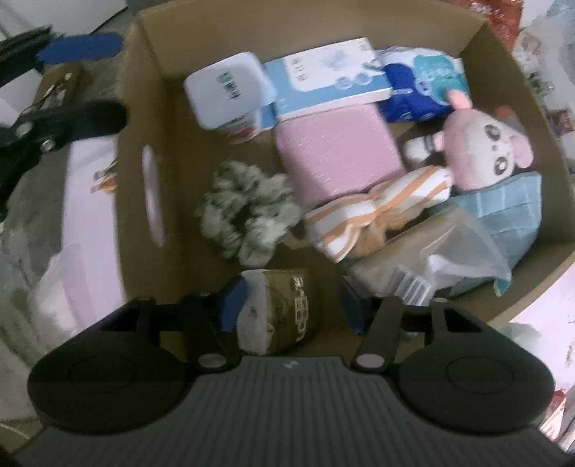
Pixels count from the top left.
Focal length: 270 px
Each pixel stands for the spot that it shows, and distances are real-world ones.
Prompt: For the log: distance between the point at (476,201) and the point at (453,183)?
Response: The segment joining the point at (476,201) and the point at (453,183) has a length of 3 centimetres.

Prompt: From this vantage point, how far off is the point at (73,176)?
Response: The range from the camera to the point at (73,176) is 21 centimetres.

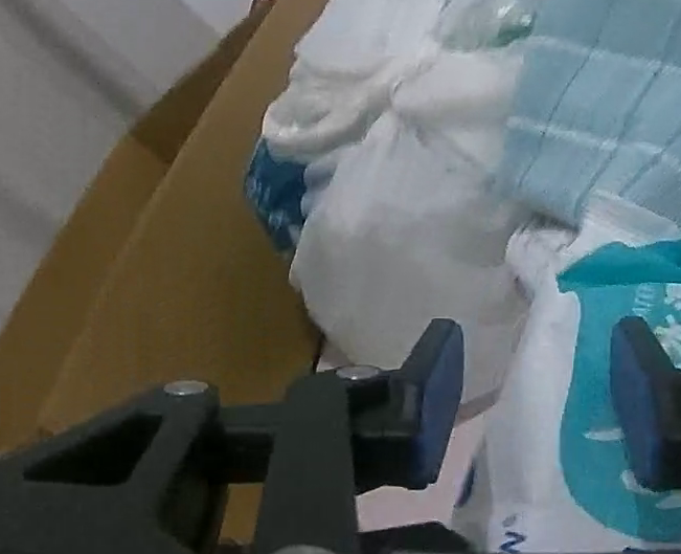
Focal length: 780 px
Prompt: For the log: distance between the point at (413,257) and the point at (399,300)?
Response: The segment joining the point at (413,257) and the point at (399,300) has a length of 2 centimetres.

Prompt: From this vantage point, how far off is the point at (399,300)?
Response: The range from the camera to the point at (399,300) is 31 centimetres.

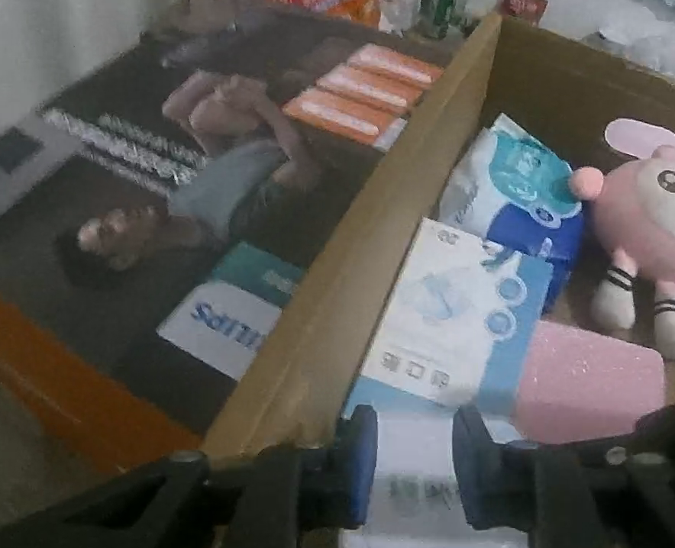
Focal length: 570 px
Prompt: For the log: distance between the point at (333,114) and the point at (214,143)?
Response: The segment joining the point at (333,114) and the point at (214,143) has a length of 12 centimetres.

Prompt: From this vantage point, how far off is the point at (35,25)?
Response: The range from the camera to the point at (35,25) is 94 centimetres.

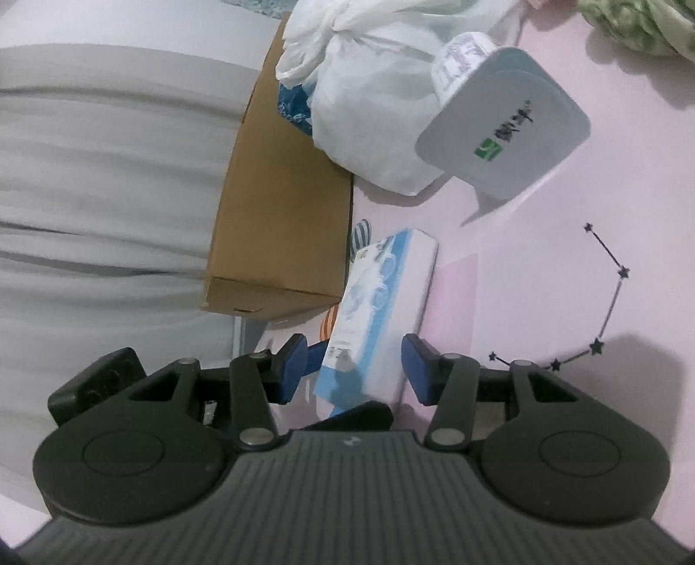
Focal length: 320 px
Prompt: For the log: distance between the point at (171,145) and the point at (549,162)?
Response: The segment joining the point at (171,145) and the point at (549,162) has a length of 157 centimetres.

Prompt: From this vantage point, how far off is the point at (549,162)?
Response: The range from the camera to the point at (549,162) is 11 centimetres.

